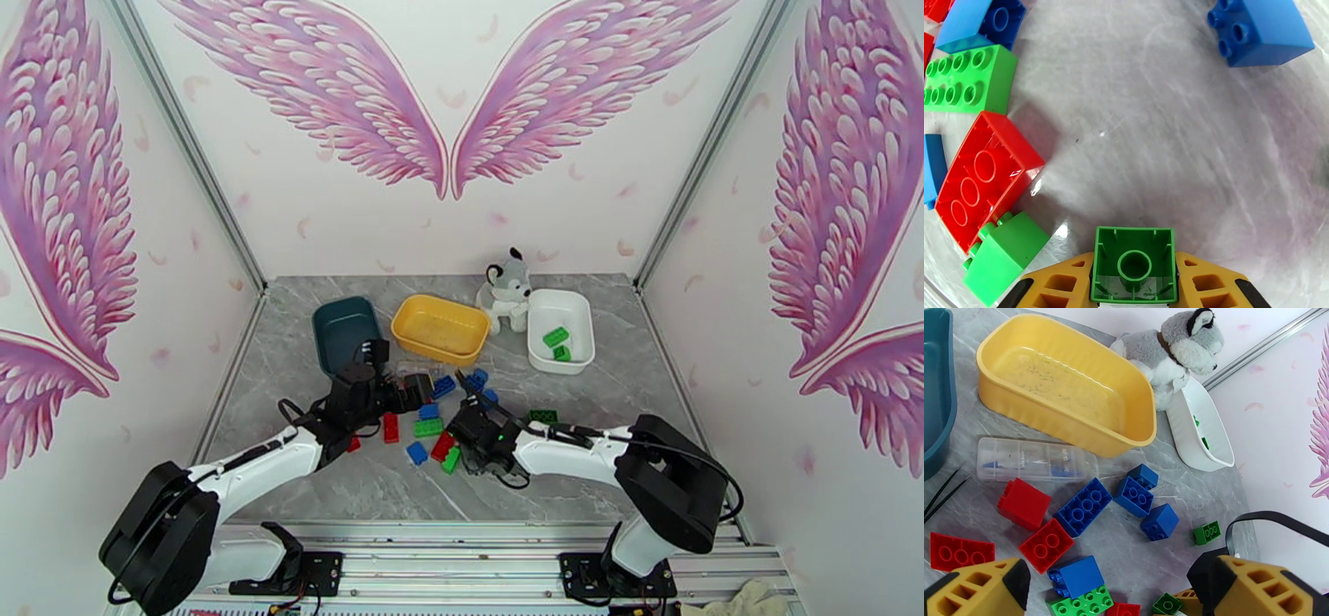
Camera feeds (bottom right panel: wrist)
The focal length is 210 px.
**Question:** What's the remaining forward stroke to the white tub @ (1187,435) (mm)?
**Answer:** Around 304 millimeters to go.

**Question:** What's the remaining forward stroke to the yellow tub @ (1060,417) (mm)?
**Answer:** Around 149 millimeters to go.

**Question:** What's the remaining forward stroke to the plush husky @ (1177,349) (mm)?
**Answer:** Around 279 millimeters to go.

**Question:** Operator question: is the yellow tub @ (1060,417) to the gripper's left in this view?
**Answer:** Yes

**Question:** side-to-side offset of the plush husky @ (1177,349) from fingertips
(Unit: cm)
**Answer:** That's 8.7 centimeters right.

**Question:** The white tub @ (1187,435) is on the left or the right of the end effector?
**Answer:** Easy: right.

